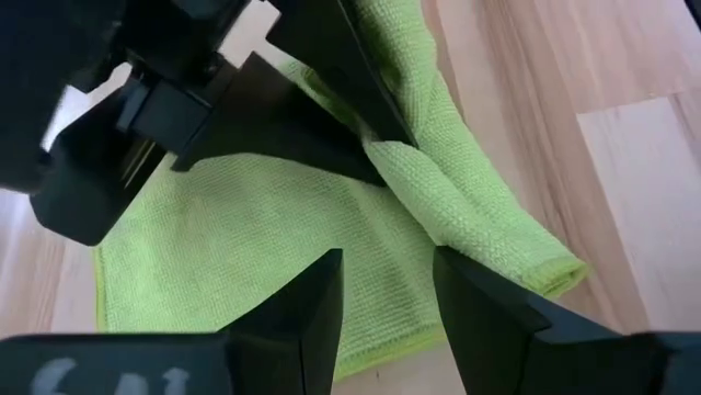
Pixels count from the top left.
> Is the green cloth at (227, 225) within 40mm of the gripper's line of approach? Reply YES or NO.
NO
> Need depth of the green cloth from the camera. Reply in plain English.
Maybe 172mm.
